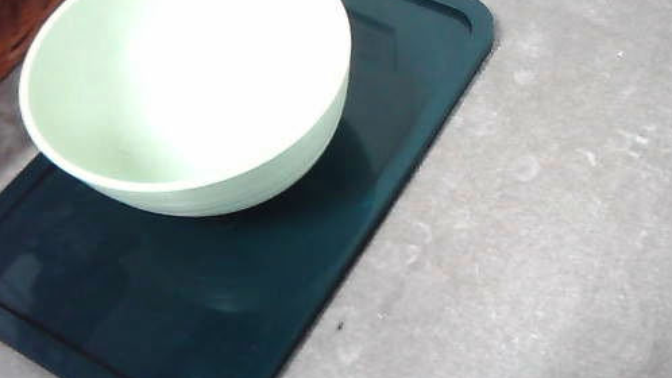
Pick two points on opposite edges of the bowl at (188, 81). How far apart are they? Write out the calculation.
Real span ≈ 12.6 cm
Edges: (18, 85), (347, 85)
Span in the image = 347 - 18 = 329 px
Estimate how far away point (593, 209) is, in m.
0.284
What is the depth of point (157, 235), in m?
0.280
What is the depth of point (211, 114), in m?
0.301
